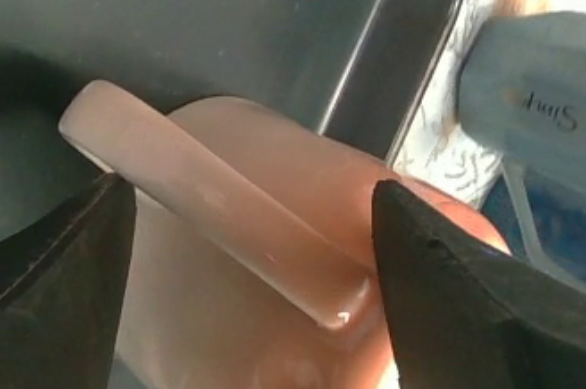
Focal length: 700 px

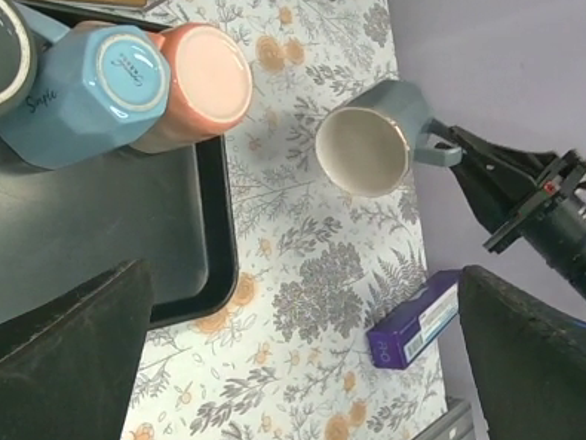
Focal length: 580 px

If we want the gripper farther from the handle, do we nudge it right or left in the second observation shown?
Right
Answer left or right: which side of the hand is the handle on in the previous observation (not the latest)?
Left
